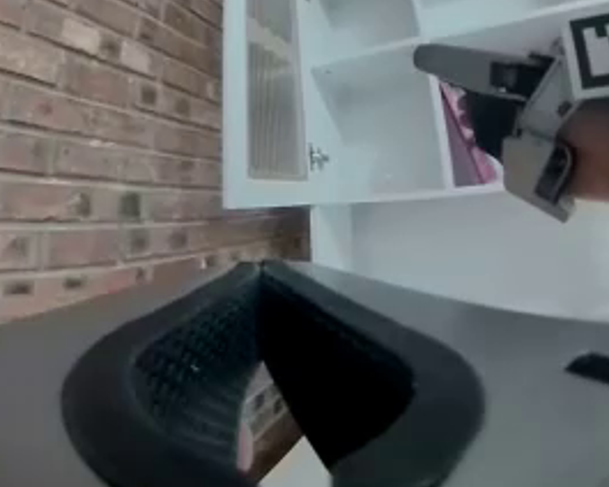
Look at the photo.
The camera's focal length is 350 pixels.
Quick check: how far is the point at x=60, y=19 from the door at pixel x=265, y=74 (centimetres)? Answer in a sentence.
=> The vector from the point at x=60, y=19 to the door at pixel x=265, y=74 has a length of 36.4 cm.
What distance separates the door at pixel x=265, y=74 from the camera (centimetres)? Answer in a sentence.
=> In this image, the depth of the door at pixel x=265, y=74 is roughly 57.6 cm.
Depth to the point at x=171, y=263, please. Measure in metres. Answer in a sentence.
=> From the viewpoint of this photo, the point at x=171, y=263 is 0.575 m away.
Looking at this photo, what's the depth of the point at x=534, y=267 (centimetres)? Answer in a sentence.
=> From the viewpoint of this photo, the point at x=534, y=267 is 81.4 cm away.
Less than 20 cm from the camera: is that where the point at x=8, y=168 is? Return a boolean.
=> false
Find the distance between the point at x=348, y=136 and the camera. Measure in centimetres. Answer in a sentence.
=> The distance from the camera to the point at x=348, y=136 is 91.5 cm.
